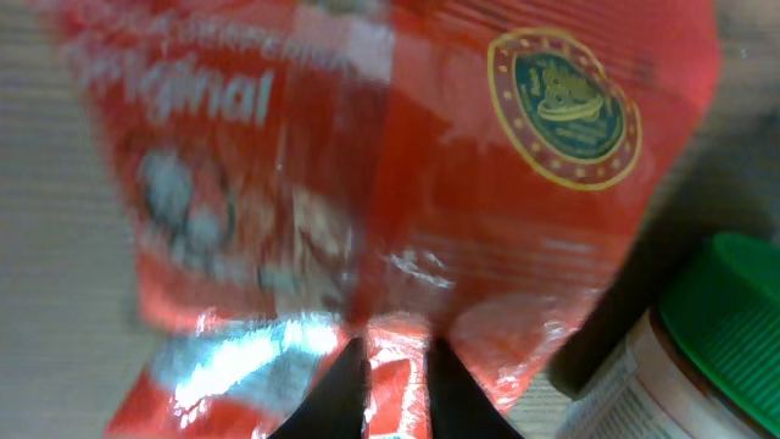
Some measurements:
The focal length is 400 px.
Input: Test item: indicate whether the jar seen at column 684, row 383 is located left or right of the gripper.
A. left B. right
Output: B
